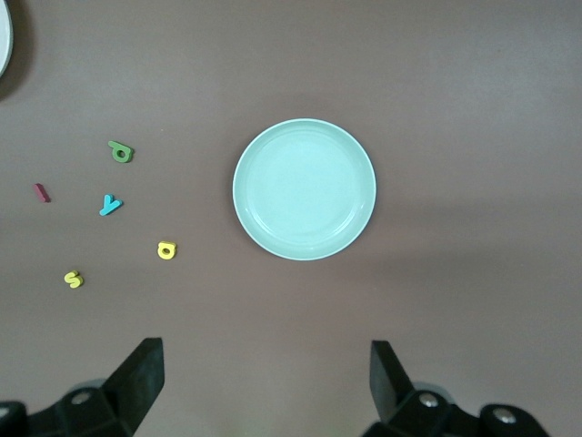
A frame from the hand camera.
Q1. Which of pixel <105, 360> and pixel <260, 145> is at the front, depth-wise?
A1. pixel <260, 145>

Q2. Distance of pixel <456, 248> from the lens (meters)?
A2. 0.535 metres

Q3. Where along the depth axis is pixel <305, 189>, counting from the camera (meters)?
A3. 0.508 metres

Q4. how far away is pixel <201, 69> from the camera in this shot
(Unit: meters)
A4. 0.473 metres

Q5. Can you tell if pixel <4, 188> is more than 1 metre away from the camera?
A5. no

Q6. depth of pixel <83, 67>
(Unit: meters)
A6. 0.471 metres

